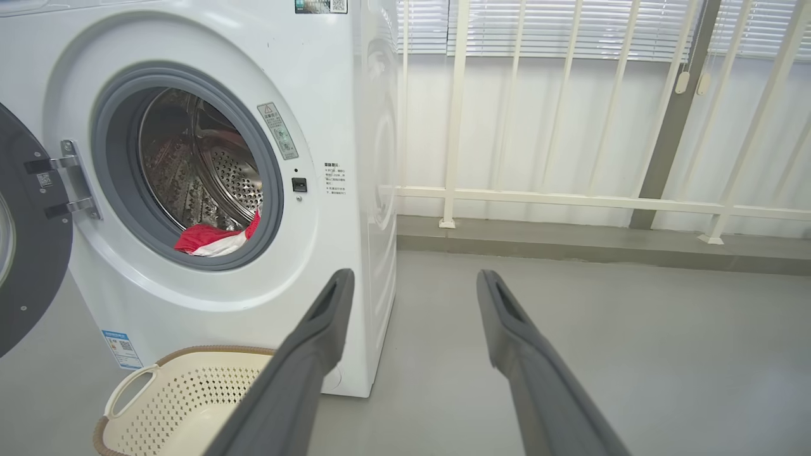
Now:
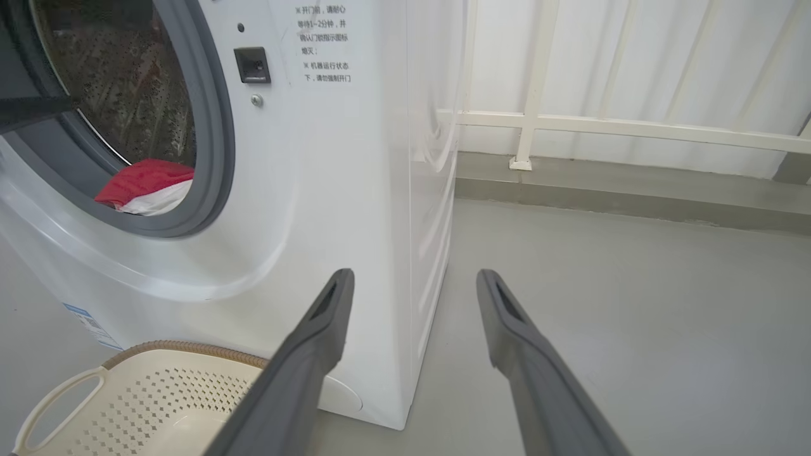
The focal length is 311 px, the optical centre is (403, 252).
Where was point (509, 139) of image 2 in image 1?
[437, 205]
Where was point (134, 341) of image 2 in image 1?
[162, 356]
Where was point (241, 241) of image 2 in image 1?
[273, 269]
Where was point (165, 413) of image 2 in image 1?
[188, 407]
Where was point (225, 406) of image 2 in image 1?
[237, 398]
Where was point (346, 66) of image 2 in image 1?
[344, 189]
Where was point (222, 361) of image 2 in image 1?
[243, 357]
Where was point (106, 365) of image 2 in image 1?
[159, 363]
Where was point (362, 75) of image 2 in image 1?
[350, 192]
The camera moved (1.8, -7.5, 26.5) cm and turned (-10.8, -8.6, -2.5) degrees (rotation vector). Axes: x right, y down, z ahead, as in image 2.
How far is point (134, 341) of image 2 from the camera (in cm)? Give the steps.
Match in image 1: (162, 356)
Lens distortion: small
Without the rotation = (162, 356) rotated by (10.8, 8.6, 2.5) degrees = (234, 279)
Parallax in x = 234 - 134 = 100 px
Pixels from centre = 234 - 403 = -169 px
Depth = (focal length * move right - pixels from centre * move ahead) / parallax = (311 * 1.8 - (-169) * 26.5) / 100 = (559.8 - (-4478.5)) / 100 = 5038.3 / 100 = 50.4 cm
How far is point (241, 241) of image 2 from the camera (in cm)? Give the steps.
Match in image 1: (273, 269)
Lens distortion: small
Without the rotation = (273, 269) rotated by (10.8, 8.6, 2.5) degrees = (325, 206)
Parallax in x = 325 - 241 = 84 px
Pixels from centre = 325 - 403 = -78 px
Depth = (focal length * move right - pixels from centre * move ahead) / parallax = (311 * 1.8 - (-78) * 26.5) / 84 = (559.8 - (-2067)) / 84 = 2626.8 / 84 = 31.3 cm
